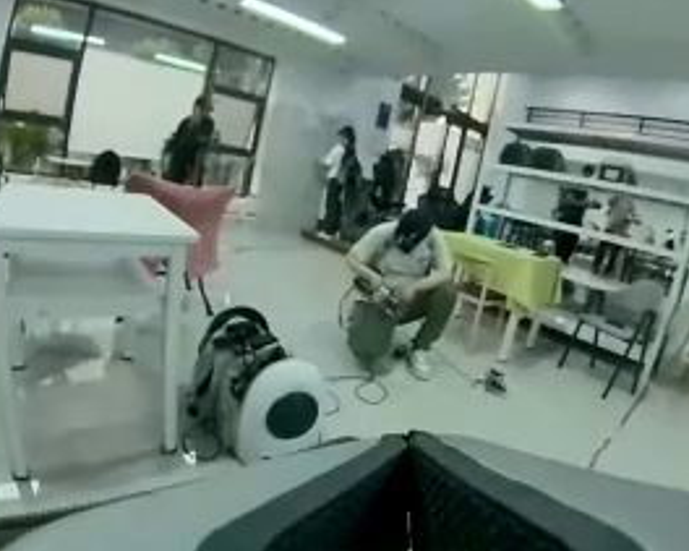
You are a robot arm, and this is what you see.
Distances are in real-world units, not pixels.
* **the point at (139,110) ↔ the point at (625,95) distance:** 8.51 m
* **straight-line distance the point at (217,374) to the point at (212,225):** 1.11 m
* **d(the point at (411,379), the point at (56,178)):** 4.63 m
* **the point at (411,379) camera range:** 2.13 m
